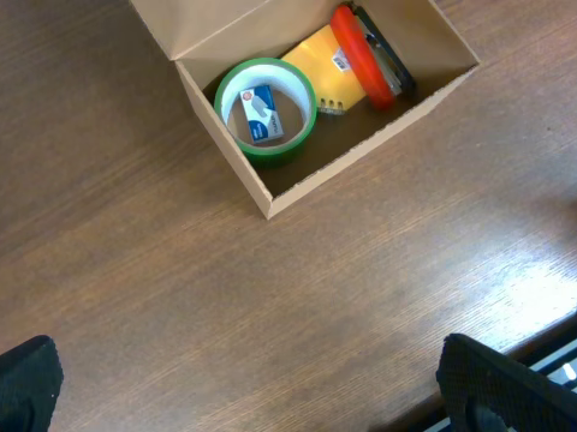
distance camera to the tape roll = 35.5 centimeters
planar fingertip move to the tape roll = Right by 0.5 centimeters, then up by 3.5 centimeters
